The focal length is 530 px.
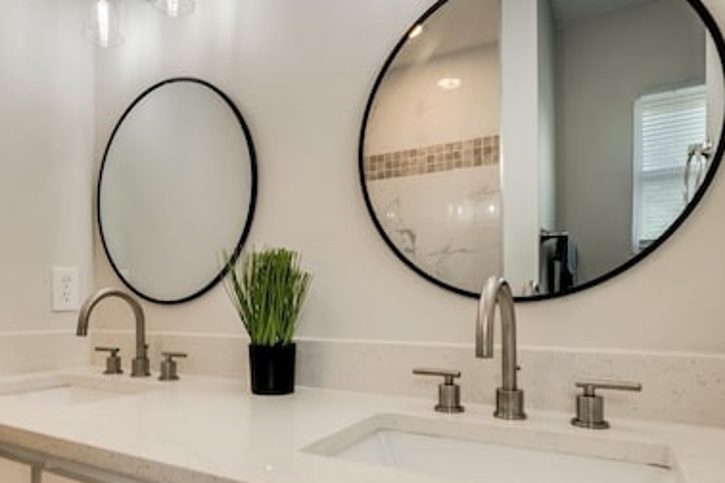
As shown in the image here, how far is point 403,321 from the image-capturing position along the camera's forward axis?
1.06 metres

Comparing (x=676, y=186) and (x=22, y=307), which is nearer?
(x=676, y=186)

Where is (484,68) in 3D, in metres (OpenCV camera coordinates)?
(0.22, -0.32, 1.05)

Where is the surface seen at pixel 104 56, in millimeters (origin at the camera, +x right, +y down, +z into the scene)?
(-775, -547, 1547)

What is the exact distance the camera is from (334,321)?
1127 millimetres

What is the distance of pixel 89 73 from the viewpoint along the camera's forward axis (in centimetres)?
154

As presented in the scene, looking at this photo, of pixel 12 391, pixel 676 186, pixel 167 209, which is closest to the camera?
pixel 676 186

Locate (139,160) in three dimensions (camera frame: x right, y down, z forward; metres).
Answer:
(-0.63, -0.23, 1.44)

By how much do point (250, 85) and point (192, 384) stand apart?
2.40ft

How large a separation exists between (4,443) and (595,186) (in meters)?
1.04

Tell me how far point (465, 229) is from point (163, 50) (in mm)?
988

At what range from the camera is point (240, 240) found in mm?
1264

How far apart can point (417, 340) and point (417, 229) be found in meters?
0.22

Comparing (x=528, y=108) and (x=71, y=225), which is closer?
(x=528, y=108)

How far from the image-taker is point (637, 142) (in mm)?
932

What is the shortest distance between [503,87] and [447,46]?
14 cm

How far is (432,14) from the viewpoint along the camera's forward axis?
1103mm

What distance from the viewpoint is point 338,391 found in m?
1.06

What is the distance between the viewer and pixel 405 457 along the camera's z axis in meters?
0.85

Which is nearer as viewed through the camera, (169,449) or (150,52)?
(169,449)

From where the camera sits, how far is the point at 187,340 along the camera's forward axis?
4.19ft

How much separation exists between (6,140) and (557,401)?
1.40m

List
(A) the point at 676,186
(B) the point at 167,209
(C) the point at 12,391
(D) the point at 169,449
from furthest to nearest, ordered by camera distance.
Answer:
(B) the point at 167,209
(C) the point at 12,391
(A) the point at 676,186
(D) the point at 169,449
